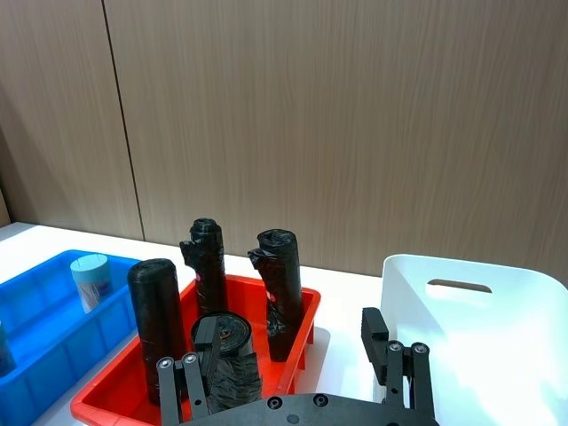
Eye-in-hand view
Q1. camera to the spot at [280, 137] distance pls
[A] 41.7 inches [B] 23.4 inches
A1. [B] 23.4 inches

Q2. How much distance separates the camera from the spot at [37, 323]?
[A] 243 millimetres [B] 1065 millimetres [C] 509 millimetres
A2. [C] 509 millimetres

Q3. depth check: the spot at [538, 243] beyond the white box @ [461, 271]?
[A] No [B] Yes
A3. [B] Yes

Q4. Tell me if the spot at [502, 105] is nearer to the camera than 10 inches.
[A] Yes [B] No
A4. [B] No

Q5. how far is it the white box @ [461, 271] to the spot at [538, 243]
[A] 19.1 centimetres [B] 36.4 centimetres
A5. [A] 19.1 centimetres

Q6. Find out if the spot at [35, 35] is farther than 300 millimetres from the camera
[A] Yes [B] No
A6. [A] Yes

